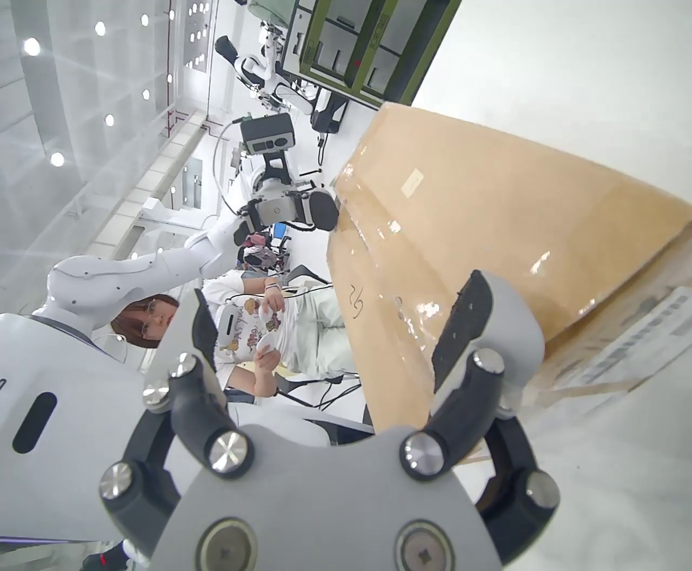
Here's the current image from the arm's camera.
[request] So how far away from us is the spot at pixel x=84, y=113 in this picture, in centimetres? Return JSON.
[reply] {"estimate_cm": 364.5}
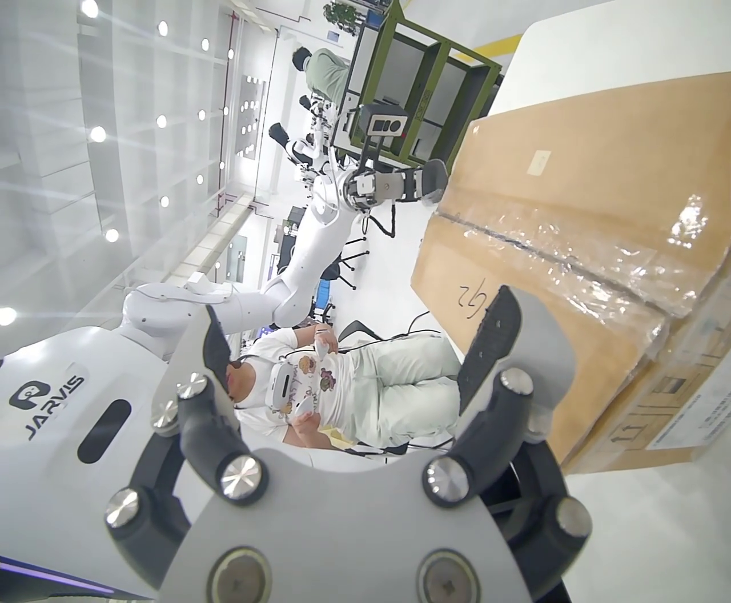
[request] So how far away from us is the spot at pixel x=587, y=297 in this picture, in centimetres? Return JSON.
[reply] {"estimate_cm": 16.2}
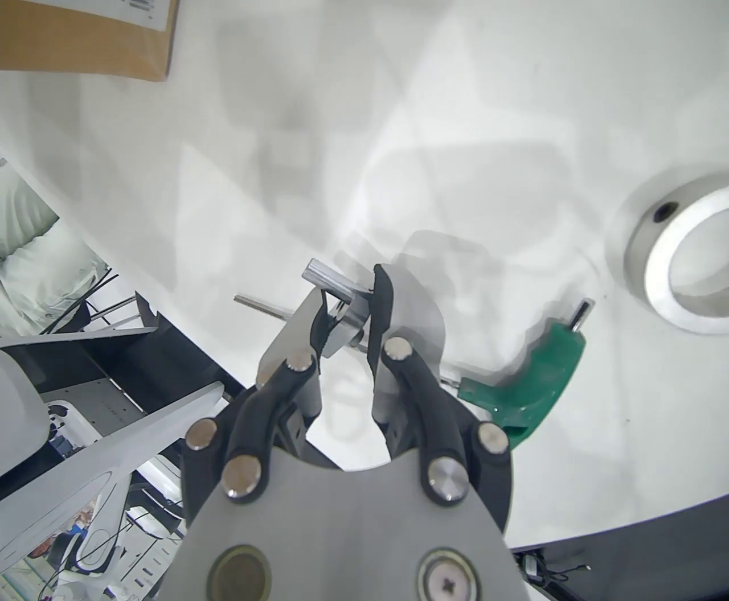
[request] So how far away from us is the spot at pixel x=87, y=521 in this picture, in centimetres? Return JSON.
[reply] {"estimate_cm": 111.3}
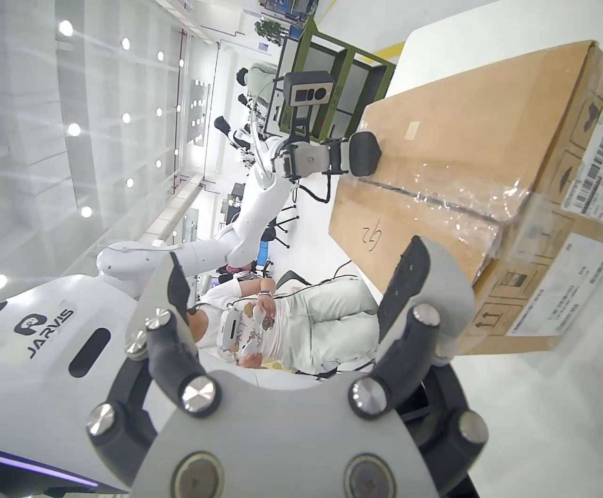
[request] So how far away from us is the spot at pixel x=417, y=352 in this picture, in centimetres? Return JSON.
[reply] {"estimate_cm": 6.4}
